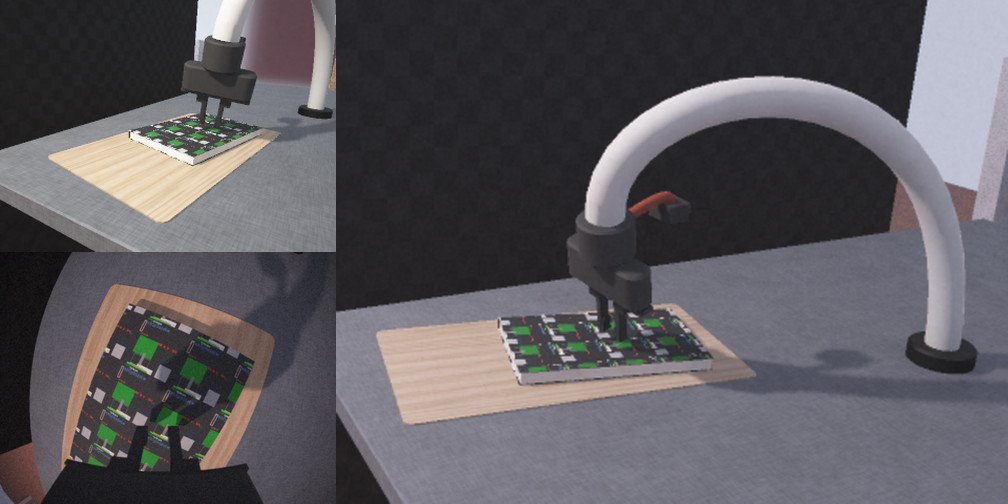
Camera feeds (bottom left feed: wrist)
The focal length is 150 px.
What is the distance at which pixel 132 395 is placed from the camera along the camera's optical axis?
0.533 feet

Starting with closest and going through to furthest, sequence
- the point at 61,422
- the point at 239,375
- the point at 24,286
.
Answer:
1. the point at 239,375
2. the point at 61,422
3. the point at 24,286

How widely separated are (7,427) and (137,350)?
0.582 metres

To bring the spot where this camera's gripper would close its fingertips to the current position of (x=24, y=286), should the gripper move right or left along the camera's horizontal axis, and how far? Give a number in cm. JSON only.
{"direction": "left", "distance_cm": 45.9}

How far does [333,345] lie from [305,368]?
10.1cm

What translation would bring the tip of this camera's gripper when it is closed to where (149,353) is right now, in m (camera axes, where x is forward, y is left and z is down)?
(0.014, 0.009, -0.080)

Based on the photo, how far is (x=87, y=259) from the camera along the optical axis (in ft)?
0.633

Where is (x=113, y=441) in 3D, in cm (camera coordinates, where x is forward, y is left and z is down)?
(16.6, 6.7, 7.9)

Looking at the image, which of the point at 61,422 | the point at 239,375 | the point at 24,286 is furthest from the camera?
the point at 24,286

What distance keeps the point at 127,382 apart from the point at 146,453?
8.6 cm

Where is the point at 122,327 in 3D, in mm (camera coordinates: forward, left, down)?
(164, 53, -59)

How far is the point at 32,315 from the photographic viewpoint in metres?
0.342

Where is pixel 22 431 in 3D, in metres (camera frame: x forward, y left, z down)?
(0.358, 0.562, 0.208)

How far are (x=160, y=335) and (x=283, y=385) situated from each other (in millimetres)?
172

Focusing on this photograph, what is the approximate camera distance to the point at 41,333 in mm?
203

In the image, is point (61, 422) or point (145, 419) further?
point (61, 422)

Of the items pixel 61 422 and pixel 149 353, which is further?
pixel 61 422

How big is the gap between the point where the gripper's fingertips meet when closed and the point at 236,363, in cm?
10.9

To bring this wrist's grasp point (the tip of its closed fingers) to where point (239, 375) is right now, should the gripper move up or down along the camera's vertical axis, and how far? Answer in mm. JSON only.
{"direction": "up", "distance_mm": 57}

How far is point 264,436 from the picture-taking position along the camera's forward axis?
0.532ft

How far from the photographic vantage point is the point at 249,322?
0.164 metres

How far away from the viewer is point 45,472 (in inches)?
8.19

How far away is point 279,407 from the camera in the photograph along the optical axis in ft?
0.524

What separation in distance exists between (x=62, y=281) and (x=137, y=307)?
7.95 inches

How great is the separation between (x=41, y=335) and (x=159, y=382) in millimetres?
246

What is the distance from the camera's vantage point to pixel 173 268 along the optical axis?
6.90 inches

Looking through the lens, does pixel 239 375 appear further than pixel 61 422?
No
